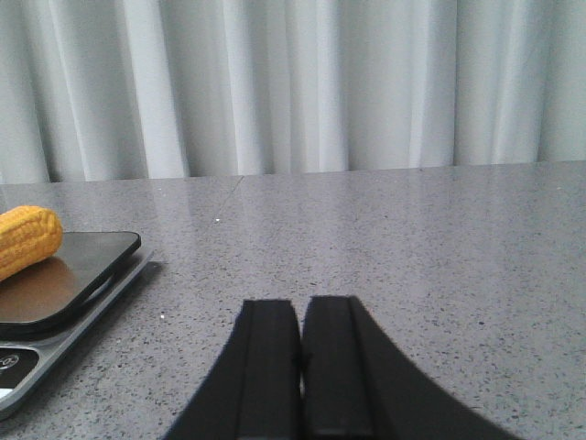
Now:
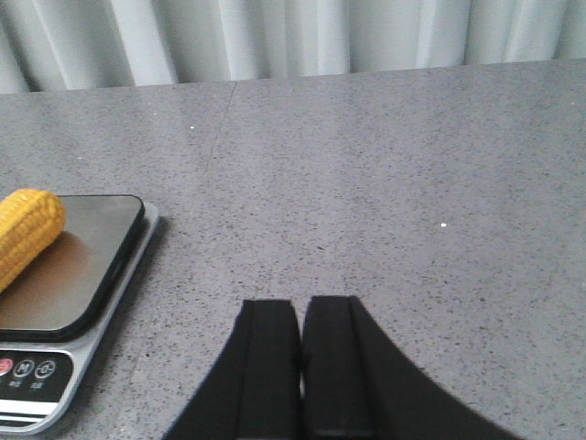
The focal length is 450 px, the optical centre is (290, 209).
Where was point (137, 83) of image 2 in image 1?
[152, 177]
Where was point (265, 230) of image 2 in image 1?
[258, 271]
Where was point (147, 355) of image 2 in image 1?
[119, 366]
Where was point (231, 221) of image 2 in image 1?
[225, 265]
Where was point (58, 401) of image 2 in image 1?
[13, 387]
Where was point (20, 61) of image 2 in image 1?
[48, 157]
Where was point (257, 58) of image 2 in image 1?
[264, 157]
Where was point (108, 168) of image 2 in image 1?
[111, 229]
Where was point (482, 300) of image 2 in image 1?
[483, 323]
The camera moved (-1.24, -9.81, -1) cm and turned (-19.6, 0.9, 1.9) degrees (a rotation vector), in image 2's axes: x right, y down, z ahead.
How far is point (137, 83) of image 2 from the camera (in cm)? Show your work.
In image 1: (152, 177)
Lens distortion: small
With the camera's turn undone = (152, 177) rotated by (19.6, -0.9, -1.9) degrees = (128, 17)
Parallax in y = 17 - 83 = -66 px
Pixels from centre = 17 - 209 = -192 px
Depth = (focal length * move down - pixels from centre * move ahead) / parallax = (450 * (-9.81) - (-192) * (-1)) / (-66) = (-4414.5 - 192) / (-66) = -4606.5 / (-66) = 69.8 cm
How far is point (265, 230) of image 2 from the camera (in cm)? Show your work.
In image 1: (258, 271)
Lens distortion: small
With the camera's turn undone = (258, 271) rotated by (19.6, -0.9, -1.9) degrees = (250, 117)
Parallax in y = 117 - 230 = -113 px
Pixels from centre = 117 - 209 = -92 px
Depth = (focal length * move down - pixels from centre * move ahead) / parallax = (450 * (-9.81) - (-92) * (-1)) / (-113) = (-4414.5 - 92) / (-113) = -4506.5 / (-113) = 39.9 cm
